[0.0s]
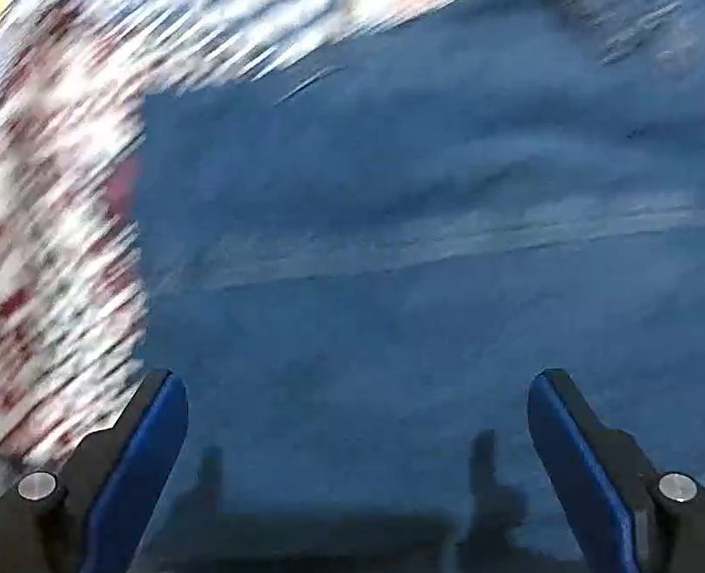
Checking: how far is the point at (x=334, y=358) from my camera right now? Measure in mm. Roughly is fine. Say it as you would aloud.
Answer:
one hundred eighty-one millimetres
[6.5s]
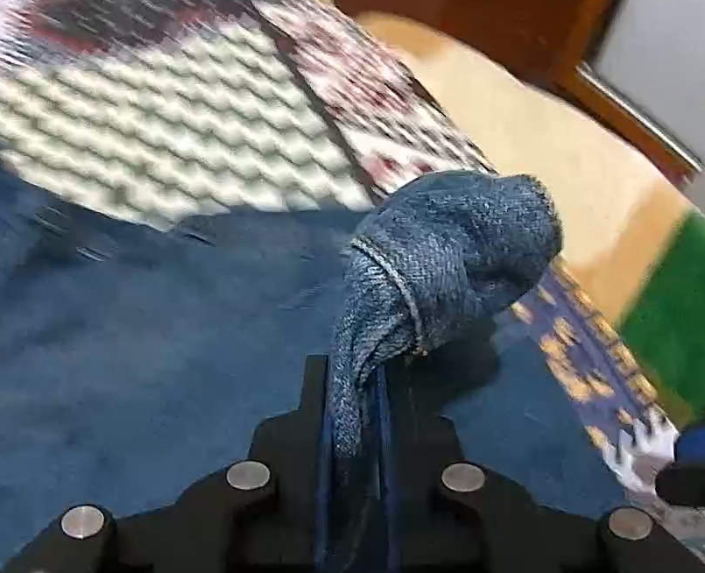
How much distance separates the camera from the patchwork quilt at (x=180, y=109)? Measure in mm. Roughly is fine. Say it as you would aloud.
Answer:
three hundred ten millimetres
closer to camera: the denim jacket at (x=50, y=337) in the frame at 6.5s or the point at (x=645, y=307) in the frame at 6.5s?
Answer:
the denim jacket at (x=50, y=337) in the frame at 6.5s
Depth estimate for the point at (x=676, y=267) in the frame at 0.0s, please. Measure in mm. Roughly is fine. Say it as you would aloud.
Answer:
one hundred eighty-five millimetres
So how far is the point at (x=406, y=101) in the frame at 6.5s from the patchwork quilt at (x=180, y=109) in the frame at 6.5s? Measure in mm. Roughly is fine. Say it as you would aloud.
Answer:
one hundred forty-two millimetres
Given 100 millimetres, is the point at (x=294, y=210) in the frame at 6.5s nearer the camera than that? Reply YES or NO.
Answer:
NO
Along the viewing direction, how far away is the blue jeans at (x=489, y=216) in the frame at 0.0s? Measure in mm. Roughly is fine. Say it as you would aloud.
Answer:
one hundred ninety-seven millimetres
